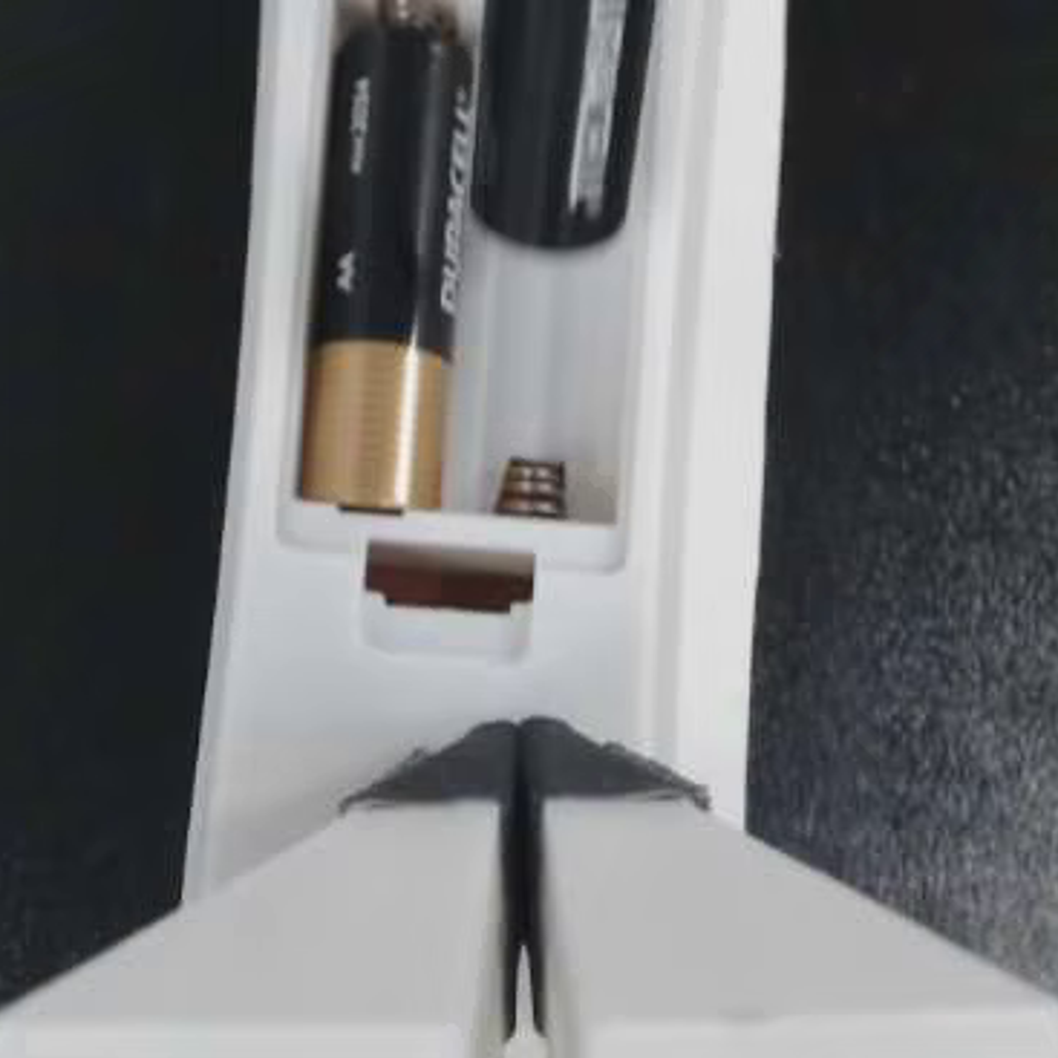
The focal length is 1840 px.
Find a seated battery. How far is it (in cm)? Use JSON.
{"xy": [379, 289], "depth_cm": 18.7}
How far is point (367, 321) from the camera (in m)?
0.188
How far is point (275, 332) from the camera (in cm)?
18.8
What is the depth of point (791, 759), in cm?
23.1
